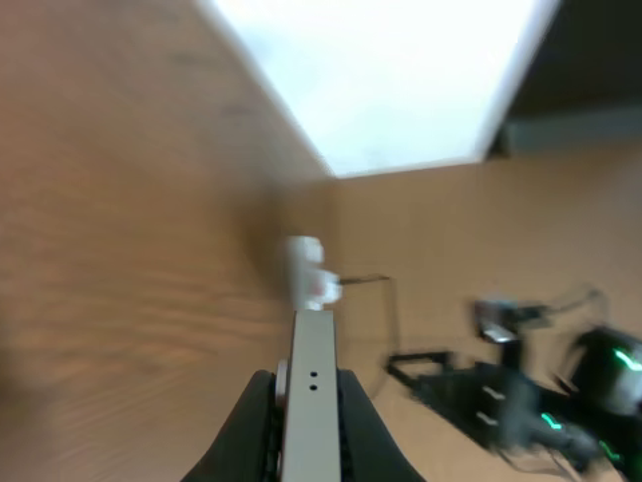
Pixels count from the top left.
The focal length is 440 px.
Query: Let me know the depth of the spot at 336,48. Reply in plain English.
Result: 55.0 centimeters.
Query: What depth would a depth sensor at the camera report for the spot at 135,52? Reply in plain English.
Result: It's about 31.0 centimeters away.
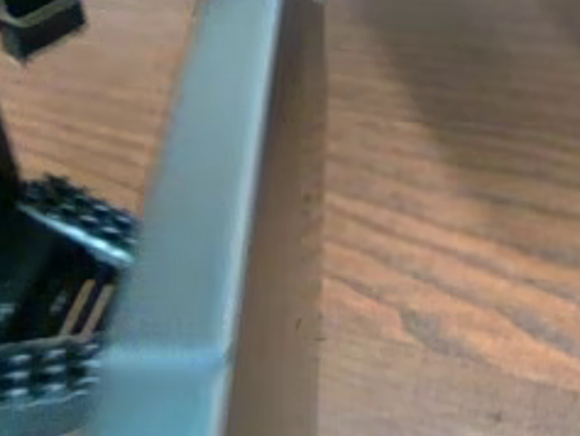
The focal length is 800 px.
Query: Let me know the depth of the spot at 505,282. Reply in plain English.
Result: 29.8 centimeters.
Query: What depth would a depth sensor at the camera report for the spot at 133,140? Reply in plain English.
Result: It's about 42.6 centimeters away.
